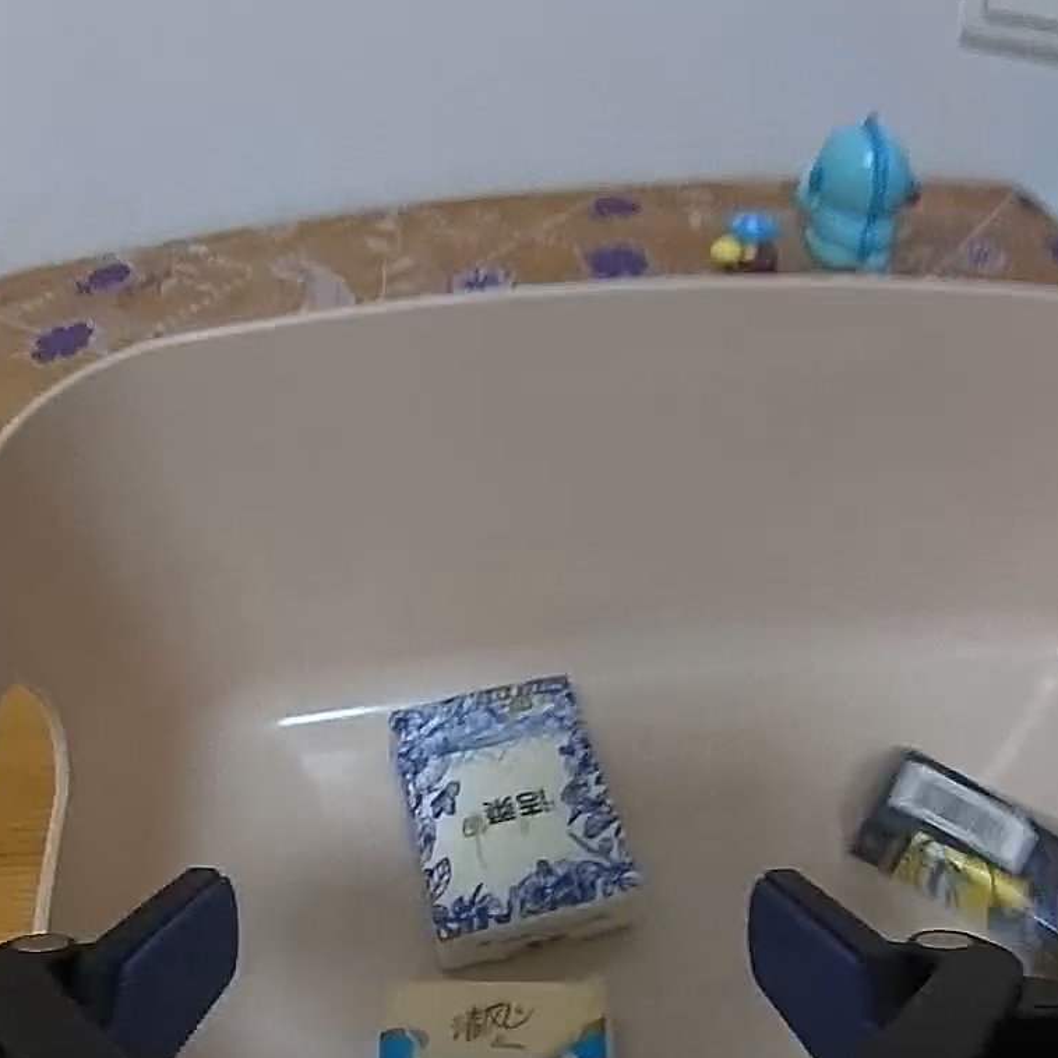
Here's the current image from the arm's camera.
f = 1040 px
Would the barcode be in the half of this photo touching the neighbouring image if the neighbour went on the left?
no

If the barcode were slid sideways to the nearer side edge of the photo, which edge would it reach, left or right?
right

